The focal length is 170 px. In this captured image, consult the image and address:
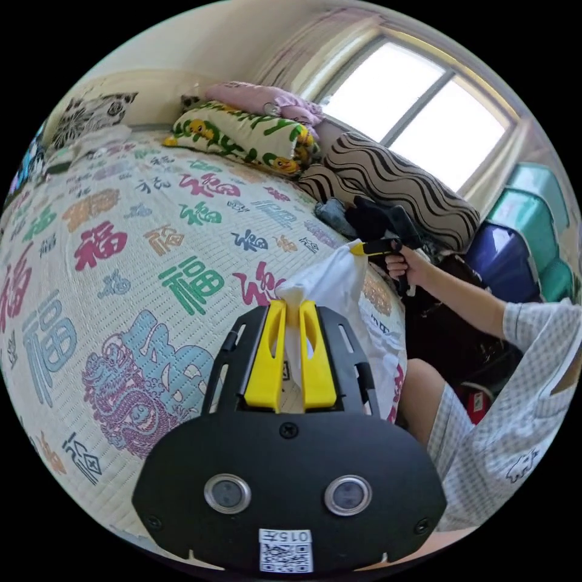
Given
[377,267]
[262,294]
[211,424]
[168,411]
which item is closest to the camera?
[211,424]

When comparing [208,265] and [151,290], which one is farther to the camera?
[208,265]

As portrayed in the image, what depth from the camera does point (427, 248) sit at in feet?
2.882

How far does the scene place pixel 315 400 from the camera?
2.41 inches

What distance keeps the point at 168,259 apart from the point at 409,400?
700 mm

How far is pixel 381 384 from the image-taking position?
1.134ft

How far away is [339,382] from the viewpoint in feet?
0.221

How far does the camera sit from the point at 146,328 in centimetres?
19.7

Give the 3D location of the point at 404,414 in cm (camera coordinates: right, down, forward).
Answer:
(32.9, 34.5, 37.0)

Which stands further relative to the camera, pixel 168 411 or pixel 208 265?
pixel 208 265

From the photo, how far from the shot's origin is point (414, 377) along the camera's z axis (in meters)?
0.410

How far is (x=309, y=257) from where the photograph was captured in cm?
51.0

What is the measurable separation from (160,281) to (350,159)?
1209 mm

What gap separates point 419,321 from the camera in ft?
2.526

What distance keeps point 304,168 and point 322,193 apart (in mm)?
277

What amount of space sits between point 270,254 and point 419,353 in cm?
82.5

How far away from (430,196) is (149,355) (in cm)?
134.0

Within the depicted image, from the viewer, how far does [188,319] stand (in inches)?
9.45

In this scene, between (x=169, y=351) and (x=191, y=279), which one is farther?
(x=191, y=279)

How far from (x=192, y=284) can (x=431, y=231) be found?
1.239m

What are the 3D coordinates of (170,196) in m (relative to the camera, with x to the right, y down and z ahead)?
(-0.357, -0.294, 0.364)

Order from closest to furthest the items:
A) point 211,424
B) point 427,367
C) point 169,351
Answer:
point 211,424 < point 169,351 < point 427,367

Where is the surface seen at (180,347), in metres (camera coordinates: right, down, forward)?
(-0.165, 0.072, 0.211)
